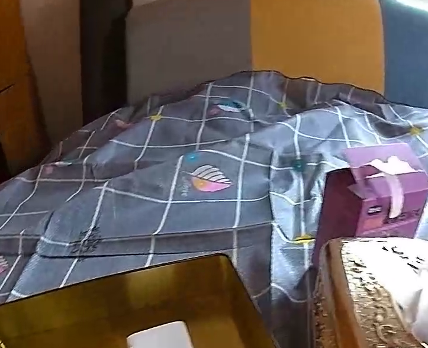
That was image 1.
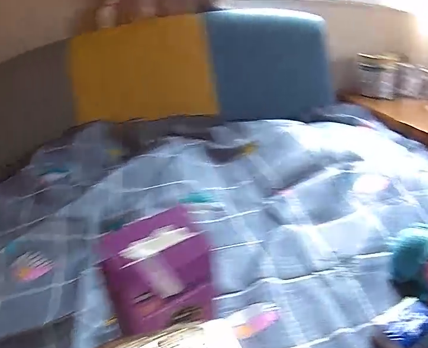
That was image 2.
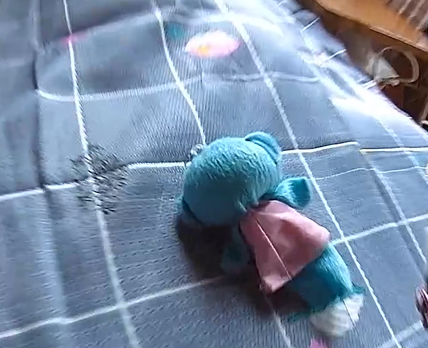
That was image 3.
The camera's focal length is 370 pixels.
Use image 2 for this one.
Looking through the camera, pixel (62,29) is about 110 centimetres away.
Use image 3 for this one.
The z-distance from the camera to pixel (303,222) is 26 centimetres.
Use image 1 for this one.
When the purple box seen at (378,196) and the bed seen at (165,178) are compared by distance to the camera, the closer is the purple box.
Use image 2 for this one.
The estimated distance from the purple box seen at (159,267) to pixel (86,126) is 75 centimetres.
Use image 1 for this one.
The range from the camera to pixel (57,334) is 33 centimetres.
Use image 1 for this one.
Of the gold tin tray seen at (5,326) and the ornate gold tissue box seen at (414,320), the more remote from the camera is the gold tin tray.
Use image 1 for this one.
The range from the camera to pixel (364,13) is 93 centimetres.
